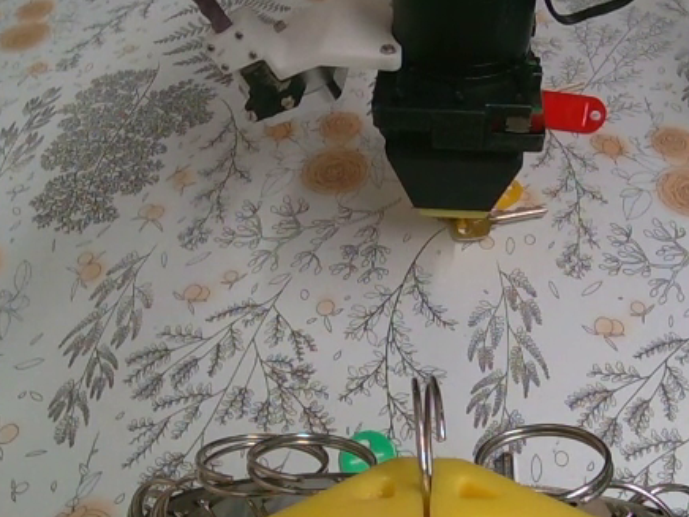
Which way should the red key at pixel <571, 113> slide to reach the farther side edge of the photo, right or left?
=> left
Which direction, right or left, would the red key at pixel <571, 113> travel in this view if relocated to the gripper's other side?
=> left
